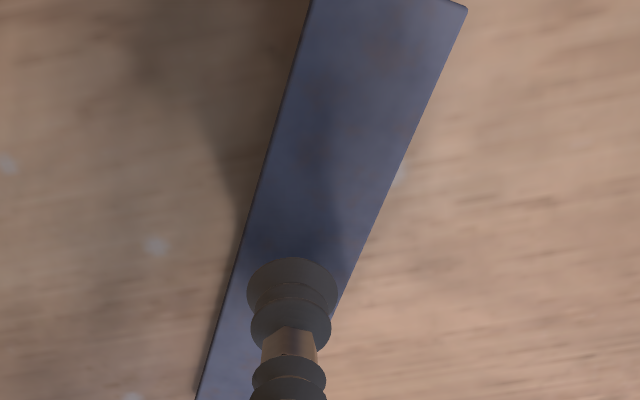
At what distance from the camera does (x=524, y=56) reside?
12.4 cm

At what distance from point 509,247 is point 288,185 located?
8.2 cm

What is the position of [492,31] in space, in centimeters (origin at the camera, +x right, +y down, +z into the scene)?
(4.7, -4.5, 12.0)

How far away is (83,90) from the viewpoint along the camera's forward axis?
0.12m

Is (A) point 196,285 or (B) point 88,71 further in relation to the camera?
(A) point 196,285

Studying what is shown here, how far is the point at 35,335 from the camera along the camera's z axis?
166 mm

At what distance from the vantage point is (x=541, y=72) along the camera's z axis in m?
0.13

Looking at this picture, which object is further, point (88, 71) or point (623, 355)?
point (623, 355)

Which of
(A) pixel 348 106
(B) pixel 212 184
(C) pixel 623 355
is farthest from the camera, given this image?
(C) pixel 623 355

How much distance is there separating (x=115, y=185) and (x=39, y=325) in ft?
0.23

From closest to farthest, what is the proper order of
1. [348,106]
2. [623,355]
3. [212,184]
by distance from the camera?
[348,106] → [212,184] → [623,355]

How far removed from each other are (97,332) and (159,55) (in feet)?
0.35

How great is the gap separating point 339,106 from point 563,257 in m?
0.10

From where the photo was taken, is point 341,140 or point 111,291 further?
point 111,291

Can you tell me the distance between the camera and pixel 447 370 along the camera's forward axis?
18.2 centimetres

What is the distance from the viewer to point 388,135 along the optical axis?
0.12 meters

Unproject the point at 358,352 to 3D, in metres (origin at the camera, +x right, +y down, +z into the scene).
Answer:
(0.015, 0.060, 0.176)

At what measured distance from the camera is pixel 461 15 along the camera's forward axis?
0.10 meters

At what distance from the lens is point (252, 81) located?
0.409ft

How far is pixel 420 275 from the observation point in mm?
158

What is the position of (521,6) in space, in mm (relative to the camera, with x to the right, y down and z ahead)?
(53, -51, 117)

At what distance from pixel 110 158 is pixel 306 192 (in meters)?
0.06

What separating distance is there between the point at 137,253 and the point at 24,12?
0.08 metres
